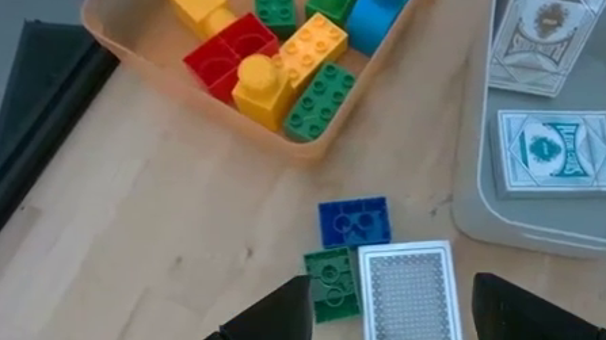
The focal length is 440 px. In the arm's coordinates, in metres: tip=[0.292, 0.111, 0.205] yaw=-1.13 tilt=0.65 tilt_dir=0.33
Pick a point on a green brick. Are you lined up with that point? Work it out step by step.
Green brick: pixel (331, 286)
Going straight down, the gripper lands at: (342, 326)
Gap right in the image ≈ -0.009 m
Gap up in the image ≈ 0.025 m
Image right, in the arm's axes = (cos(yaw), sin(yaw)) = (cos(-1.13), sin(-1.13)) = (0.427, -0.904)
Image up, in the arm's axes = (-sin(yaw), cos(yaw)) = (0.904, 0.427)
Move = gap right × image right + gap up × image up = -0.009 × (0.427, -0.904) + 0.025 × (0.904, 0.427) = (0.019, 0.019) m
Target = tip + move = (0.292, 0.111) + (0.019, 0.019) = (0.311, 0.130) m
Distance to move = √(0.019² + 0.019²) = 0.027 m
Lined up (within 0.02 m)? 0.027 ≥ 0.02, so no
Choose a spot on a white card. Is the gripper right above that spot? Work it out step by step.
White card: pixel (414, 306)
Going straight down, the gripper lands at: (342, 326)
Gap right in the image ≈ 0.048 m
Gap up in the image ≈ 0.013 m
Image right, in the arm's axes = (cos(yaw), sin(yaw)) = (cos(-1.13), sin(-1.13)) = (0.427, -0.904)
Image up, in the arm's axes = (-sin(yaw), cos(yaw)) = (0.904, 0.427)
Move = gap right × image right + gap up × image up = 0.048 × (0.427, -0.904) + 0.013 × (0.904, 0.427) = (0.032, -0.038) m
Target = tip + move = (0.292, 0.111) + (0.032, -0.038) = (0.324, 0.073) m
Distance to move = √(0.032² + (-0.038)²) = 0.050 m
Lined up (within 0.02 m)? 0.050 ≥ 0.02, so no
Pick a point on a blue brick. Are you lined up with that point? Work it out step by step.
Blue brick: pixel (354, 221)
Going straight down, the gripper lands at: (342, 326)
Gap right in the image ≈ 0.007 m
Gap up in the image ≈ 0.072 m
Image right, in the arm's axes = (cos(yaw), sin(yaw)) = (cos(-1.13), sin(-1.13)) = (0.427, -0.904)
Image up, in the arm's axes = (-sin(yaw), cos(yaw)) = (0.904, 0.427)
Move = gap right × image right + gap up × image up = 0.007 × (0.427, -0.904) + 0.072 × (0.904, 0.427) = (0.068, 0.024) m
Target = tip + move = (0.292, 0.111) + (0.068, 0.024) = (0.360, 0.135) m
Distance to move = √(0.068² + 0.024²) = 0.072 m
Lined up (within 0.02 m)? 0.072 ≥ 0.02, so no
